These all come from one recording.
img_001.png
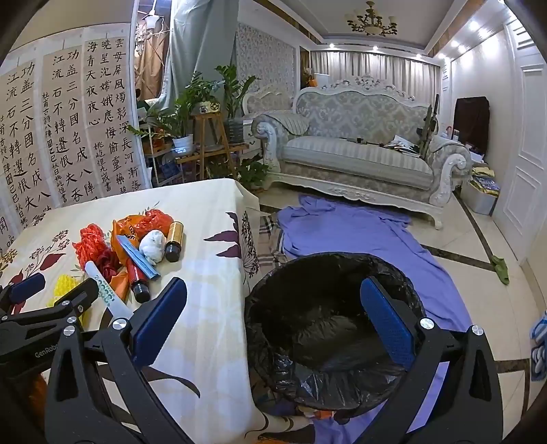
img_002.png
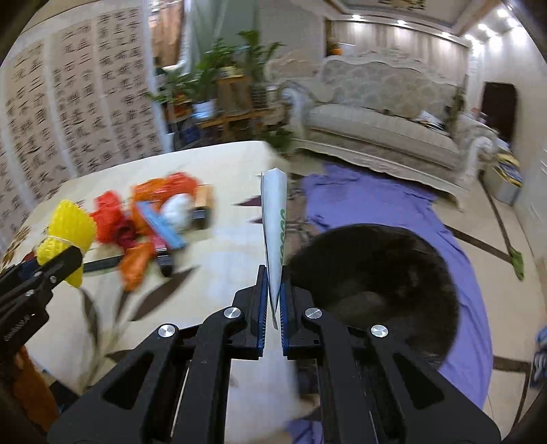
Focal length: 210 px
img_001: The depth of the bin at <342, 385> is 0.6 ft.
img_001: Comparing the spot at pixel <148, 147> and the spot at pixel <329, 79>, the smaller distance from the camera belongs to the spot at pixel <148, 147>.
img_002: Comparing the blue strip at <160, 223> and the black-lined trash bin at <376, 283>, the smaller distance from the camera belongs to the blue strip.
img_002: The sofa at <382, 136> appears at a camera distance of 4.2 ft.
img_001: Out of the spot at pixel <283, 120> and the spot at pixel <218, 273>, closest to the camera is the spot at pixel <218, 273>.
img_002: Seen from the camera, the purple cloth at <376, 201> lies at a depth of 4.2 ft.
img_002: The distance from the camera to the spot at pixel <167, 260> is 0.6 ft.
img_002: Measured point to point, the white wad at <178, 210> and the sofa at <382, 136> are 5.0 ft apart.
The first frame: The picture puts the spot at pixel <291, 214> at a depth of 5.1 ft.
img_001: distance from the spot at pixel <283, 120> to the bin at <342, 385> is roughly 6.2 ft
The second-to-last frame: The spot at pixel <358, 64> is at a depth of 13.5 ft.
